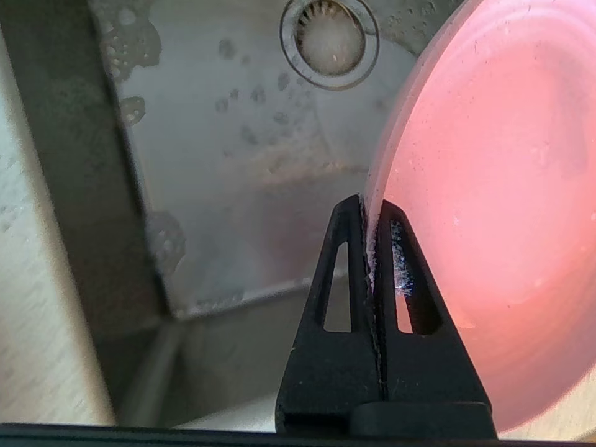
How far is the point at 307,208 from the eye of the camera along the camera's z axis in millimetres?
458

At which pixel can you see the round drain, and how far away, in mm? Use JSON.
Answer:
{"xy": [328, 41], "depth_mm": 462}

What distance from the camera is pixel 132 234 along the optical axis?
387mm

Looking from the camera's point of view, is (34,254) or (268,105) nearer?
(34,254)

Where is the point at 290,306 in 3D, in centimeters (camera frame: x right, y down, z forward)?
(-0.7, 9.0, 44.1)

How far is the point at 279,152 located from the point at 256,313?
0.581ft

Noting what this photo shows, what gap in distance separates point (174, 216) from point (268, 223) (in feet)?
0.320

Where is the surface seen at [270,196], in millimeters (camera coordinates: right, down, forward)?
(-29, -30, 448)

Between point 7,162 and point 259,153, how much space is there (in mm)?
266

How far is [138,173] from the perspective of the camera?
1.358 ft

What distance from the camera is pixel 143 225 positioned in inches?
16.26

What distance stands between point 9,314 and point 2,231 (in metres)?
0.041

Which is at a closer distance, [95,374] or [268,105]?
[95,374]

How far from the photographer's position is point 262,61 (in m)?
0.444

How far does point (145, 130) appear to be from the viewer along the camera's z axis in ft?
1.367

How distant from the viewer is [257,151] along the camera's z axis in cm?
44.4

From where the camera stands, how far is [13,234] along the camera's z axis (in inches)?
8.00

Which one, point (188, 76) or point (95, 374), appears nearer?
point (95, 374)
